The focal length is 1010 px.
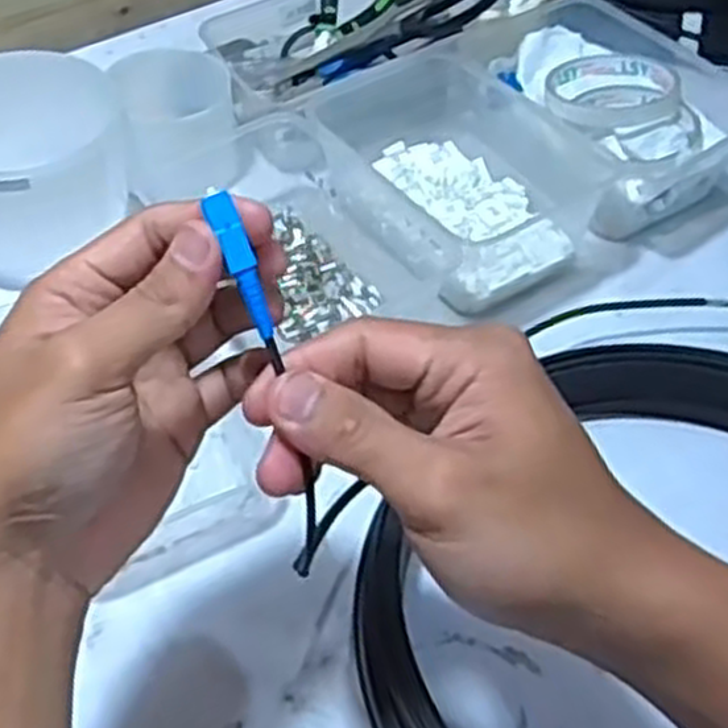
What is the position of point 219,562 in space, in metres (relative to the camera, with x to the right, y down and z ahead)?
(-0.070, 0.094, 0.498)

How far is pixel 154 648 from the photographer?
46.6cm

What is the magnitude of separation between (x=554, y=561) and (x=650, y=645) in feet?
0.139

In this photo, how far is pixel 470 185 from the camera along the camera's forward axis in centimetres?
65.9

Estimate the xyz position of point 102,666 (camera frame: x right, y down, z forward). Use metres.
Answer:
(-0.117, 0.132, 0.461)

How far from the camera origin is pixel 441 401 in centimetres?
32.2

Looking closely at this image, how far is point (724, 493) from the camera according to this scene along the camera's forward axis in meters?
0.533

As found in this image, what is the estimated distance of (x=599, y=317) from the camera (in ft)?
1.999

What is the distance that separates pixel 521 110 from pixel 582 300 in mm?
132

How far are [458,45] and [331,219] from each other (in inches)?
5.76

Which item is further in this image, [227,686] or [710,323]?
[710,323]

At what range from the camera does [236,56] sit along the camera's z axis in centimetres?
71.9

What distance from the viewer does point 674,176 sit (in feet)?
2.004

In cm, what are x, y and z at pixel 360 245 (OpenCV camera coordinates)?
(-0.2, -7.5, 63.8)

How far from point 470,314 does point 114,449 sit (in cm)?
34.5

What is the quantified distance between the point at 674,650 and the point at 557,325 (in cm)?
31.6

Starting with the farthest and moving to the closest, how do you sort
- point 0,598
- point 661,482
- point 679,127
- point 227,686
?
point 679,127
point 661,482
point 227,686
point 0,598

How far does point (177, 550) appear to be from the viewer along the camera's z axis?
503 millimetres

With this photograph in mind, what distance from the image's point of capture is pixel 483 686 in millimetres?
457

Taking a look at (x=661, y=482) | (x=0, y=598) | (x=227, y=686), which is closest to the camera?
(x=0, y=598)

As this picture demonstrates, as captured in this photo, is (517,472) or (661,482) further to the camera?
(661,482)

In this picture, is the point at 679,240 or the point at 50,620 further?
the point at 679,240

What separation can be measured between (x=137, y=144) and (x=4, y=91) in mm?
88
